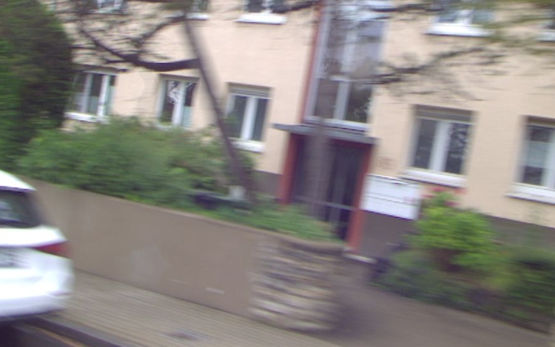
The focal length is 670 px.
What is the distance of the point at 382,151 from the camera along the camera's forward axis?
44.3ft

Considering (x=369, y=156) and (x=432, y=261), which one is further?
(x=369, y=156)

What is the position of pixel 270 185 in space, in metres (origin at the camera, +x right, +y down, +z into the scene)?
(-0.15, 0.26, 14.73)

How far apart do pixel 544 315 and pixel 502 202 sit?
11.2 feet

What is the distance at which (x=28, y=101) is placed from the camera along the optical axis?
389 inches

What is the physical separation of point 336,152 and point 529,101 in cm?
412

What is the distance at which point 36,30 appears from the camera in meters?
9.12

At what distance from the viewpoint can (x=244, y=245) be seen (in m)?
7.21

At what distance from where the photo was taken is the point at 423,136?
13305 mm

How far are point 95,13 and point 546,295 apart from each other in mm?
7087

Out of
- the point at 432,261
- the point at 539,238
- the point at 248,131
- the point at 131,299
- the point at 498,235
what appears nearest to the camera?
the point at 131,299

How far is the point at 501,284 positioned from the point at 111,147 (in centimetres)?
602

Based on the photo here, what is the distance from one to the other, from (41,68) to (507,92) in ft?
26.3

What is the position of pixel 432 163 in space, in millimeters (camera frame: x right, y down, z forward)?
(3060, -174, 13163)

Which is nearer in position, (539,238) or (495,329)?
(495,329)

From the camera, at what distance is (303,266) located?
6.78 meters

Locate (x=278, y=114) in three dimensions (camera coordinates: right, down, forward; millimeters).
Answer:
(35, -1229, 14788)

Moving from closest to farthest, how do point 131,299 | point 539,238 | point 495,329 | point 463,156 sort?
point 131,299
point 495,329
point 539,238
point 463,156

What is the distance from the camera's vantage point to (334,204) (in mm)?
14203

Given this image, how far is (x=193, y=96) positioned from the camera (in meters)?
18.8

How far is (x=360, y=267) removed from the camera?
41.5 ft

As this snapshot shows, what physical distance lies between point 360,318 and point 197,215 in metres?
2.25

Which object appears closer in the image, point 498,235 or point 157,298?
point 157,298
